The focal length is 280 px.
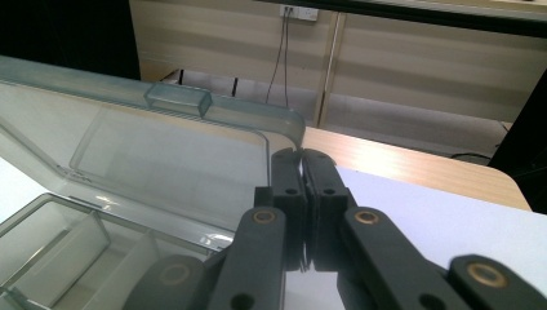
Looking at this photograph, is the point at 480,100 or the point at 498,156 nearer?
the point at 498,156

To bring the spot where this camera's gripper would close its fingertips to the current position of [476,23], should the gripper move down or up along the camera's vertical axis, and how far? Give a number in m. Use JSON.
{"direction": "up", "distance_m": 0.398}

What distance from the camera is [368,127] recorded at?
1667 mm

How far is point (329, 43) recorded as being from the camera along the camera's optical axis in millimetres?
1320

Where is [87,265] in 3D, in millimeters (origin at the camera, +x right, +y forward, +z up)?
(-143, 214, -85)

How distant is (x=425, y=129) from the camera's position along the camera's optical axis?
1.683 metres

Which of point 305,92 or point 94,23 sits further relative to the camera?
point 305,92

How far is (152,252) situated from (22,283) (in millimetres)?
72

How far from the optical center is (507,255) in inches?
9.78

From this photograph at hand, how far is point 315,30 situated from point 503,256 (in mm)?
1244

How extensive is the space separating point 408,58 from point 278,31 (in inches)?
24.52

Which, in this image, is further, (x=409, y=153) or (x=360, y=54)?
(x=360, y=54)

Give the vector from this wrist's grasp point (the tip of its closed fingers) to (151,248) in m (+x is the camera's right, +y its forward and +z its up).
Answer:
(-0.095, 0.086, -0.060)

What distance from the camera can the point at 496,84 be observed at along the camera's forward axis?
4.202 ft

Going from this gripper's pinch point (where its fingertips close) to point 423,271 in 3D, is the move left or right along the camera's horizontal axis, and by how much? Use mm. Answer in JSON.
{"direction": "right", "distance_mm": 19}

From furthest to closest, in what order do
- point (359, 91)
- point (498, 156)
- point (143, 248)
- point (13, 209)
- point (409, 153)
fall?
1. point (359, 91)
2. point (498, 156)
3. point (409, 153)
4. point (13, 209)
5. point (143, 248)

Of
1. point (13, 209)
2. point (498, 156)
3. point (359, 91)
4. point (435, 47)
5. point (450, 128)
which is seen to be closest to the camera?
point (13, 209)

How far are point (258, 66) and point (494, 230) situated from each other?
1.342m

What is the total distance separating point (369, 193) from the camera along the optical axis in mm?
302

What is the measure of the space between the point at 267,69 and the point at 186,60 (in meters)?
0.461

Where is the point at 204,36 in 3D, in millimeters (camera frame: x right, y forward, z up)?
(-352, 1438, 604)

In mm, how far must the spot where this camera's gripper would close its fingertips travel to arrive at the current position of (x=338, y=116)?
1692

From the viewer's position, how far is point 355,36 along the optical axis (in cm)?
128.4

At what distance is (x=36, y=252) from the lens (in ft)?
0.723

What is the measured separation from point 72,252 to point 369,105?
1.888 metres

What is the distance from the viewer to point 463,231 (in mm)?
267

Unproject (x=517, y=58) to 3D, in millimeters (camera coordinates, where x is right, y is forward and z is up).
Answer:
(1057, 1202, 412)
